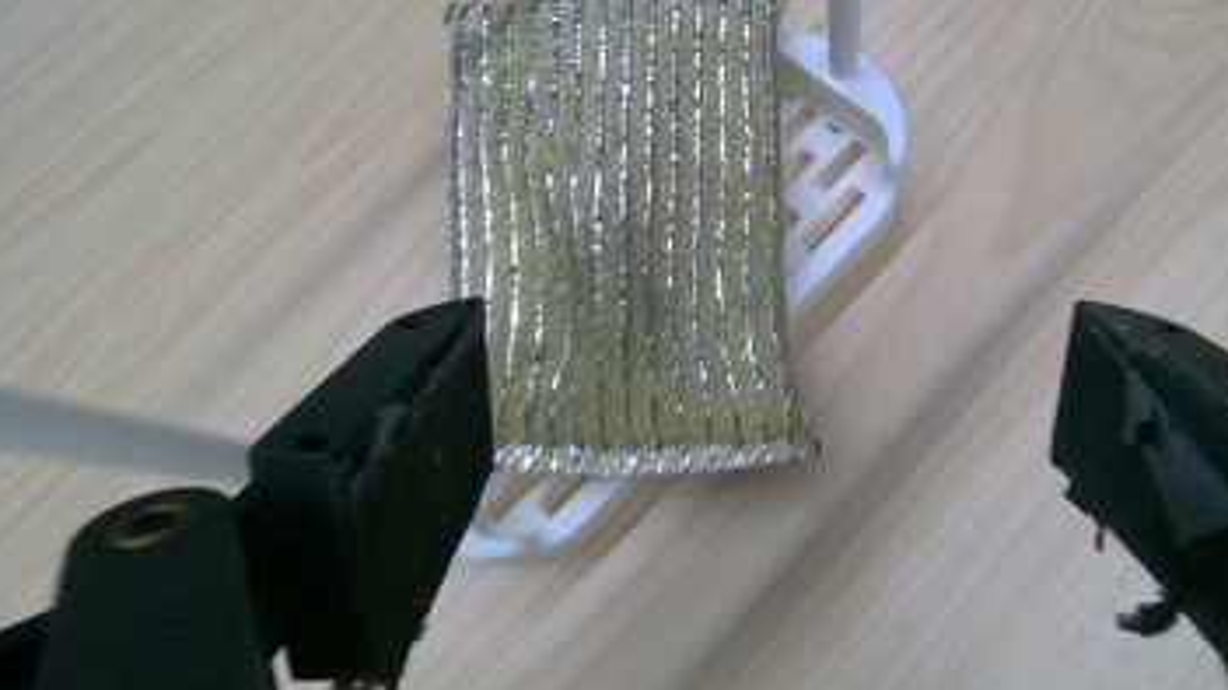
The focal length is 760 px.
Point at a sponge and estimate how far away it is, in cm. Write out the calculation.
Position in the image: (624, 215)
Opposite edges: (453, 244), (781, 221)
Size in pixels = sqrt((781 - 453)**2 + (244 - 221)**2) = 329 px
True size ~ 8.7 cm
Distance = focal length * true size / size in pixels = 760 * 8.7 / 329 = 20.1 cm
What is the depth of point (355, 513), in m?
0.063
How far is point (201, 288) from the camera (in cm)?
24.4
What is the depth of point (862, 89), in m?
0.200
